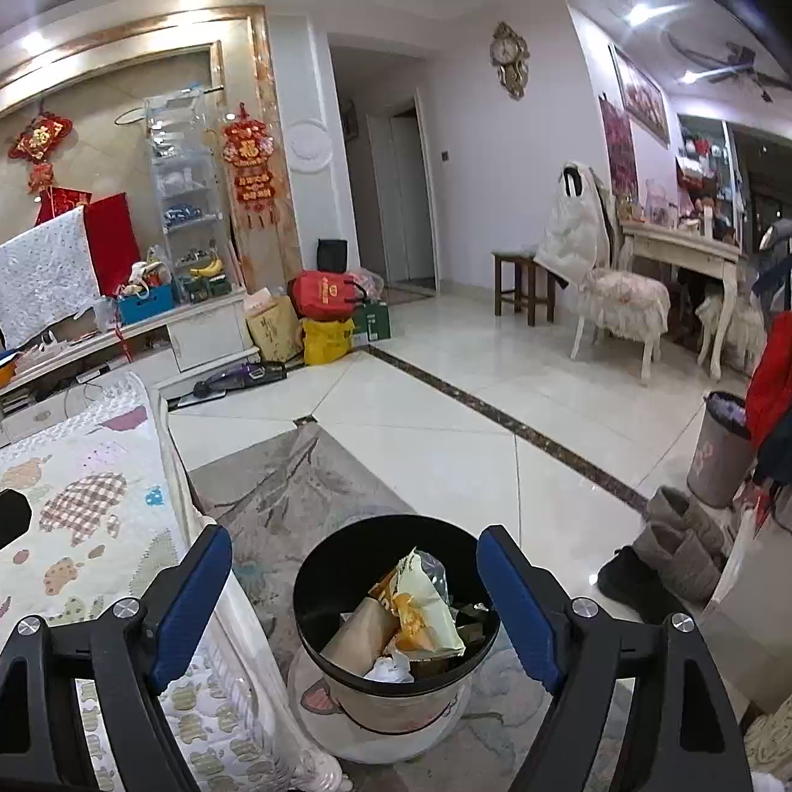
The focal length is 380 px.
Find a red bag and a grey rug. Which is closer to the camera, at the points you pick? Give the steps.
Red bag: at (323, 295), depth ≈ 182.1 cm
Grey rug: at (282, 493), depth ≈ 112.2 cm
Depths: 112.2 < 182.1
Closer to the camera: grey rug
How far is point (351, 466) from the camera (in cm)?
120.5
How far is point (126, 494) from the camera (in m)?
0.366
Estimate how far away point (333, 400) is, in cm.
162.7
